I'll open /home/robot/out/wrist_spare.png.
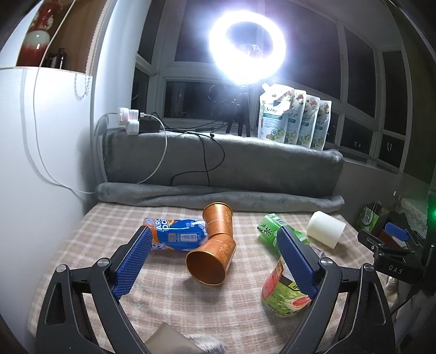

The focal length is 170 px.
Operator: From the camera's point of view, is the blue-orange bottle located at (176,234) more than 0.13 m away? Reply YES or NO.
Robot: YES.
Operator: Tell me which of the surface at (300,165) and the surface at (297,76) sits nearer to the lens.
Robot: The surface at (300,165).
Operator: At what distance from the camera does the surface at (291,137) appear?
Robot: 0.571 m.
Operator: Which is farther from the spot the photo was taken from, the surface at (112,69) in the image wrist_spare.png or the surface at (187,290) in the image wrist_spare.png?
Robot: The surface at (112,69) in the image wrist_spare.png.
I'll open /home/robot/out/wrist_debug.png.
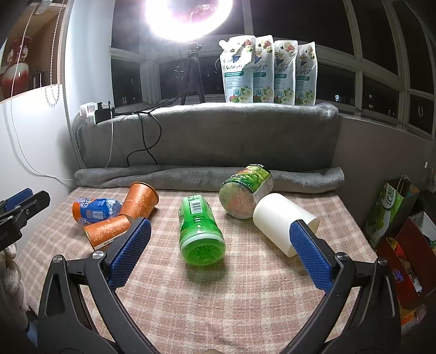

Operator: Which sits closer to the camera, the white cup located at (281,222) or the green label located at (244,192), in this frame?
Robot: The white cup.
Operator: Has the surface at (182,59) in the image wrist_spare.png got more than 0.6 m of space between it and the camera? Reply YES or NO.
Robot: YES.
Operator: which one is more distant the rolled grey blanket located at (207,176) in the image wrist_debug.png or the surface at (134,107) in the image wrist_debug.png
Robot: The surface at (134,107) in the image wrist_debug.png.
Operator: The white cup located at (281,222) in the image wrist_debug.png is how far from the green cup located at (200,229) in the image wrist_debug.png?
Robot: 0.113 m.
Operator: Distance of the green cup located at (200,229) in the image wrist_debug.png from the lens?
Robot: 0.213 m.
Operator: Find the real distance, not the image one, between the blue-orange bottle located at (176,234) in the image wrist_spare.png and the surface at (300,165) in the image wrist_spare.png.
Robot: 0.417 m.
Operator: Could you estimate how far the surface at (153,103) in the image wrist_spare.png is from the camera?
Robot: 1.008 m.
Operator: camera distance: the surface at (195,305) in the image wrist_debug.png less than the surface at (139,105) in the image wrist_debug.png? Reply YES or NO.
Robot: YES.
